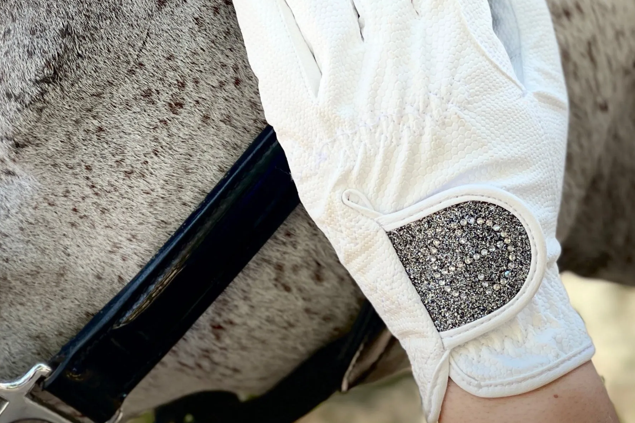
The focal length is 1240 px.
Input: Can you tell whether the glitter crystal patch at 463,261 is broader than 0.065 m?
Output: No.
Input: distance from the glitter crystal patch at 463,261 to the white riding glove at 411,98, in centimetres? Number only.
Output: 6.2
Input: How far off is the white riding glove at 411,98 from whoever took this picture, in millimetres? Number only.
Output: 448
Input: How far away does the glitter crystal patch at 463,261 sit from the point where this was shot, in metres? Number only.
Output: 0.444
